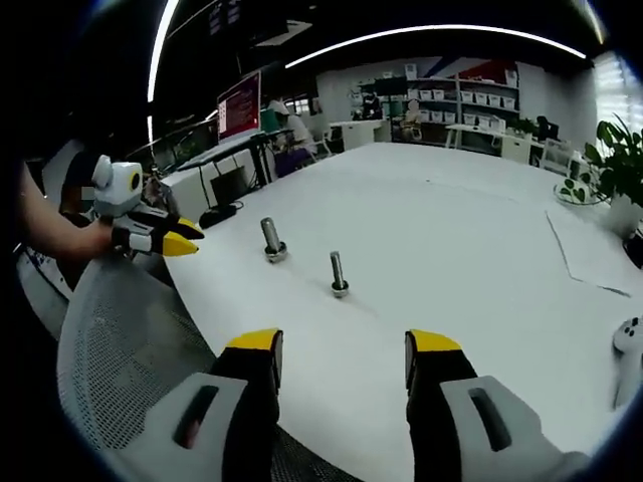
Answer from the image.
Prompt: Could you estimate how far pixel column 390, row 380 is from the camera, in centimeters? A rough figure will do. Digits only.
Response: 15

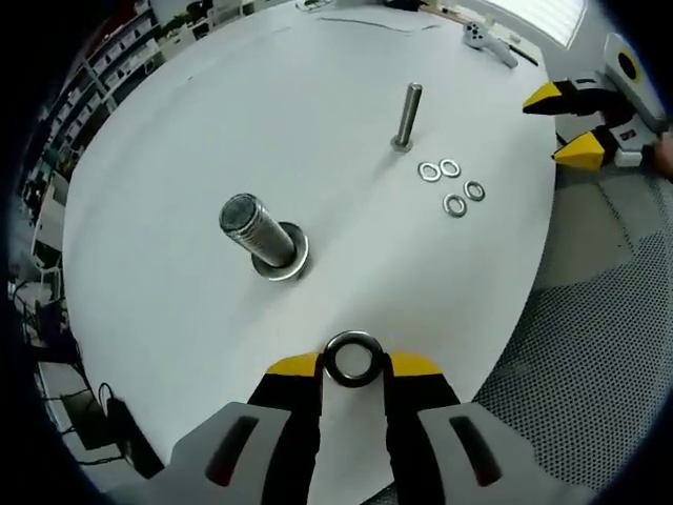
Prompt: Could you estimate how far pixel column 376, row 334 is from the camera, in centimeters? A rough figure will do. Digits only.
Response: 13

